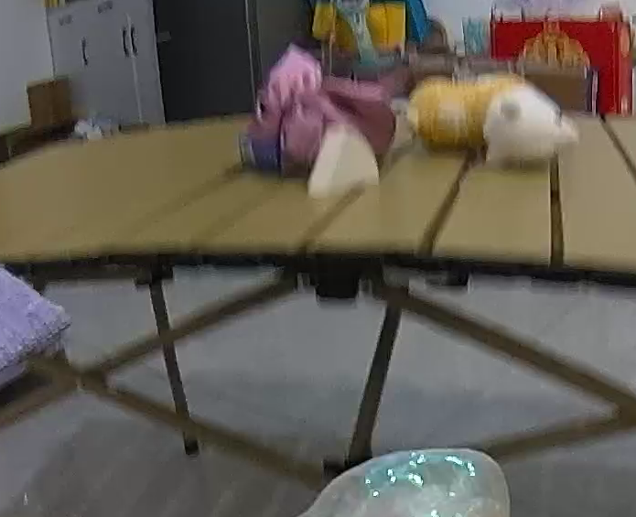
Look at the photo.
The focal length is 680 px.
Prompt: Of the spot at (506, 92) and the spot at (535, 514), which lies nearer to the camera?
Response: the spot at (506, 92)

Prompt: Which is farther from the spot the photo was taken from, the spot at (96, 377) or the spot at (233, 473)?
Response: the spot at (233, 473)

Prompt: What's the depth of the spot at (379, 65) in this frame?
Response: 90.3in

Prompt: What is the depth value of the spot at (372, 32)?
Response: 89.2in

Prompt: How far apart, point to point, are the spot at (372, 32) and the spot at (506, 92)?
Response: 74.4in

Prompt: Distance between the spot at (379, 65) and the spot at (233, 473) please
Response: 66.0in

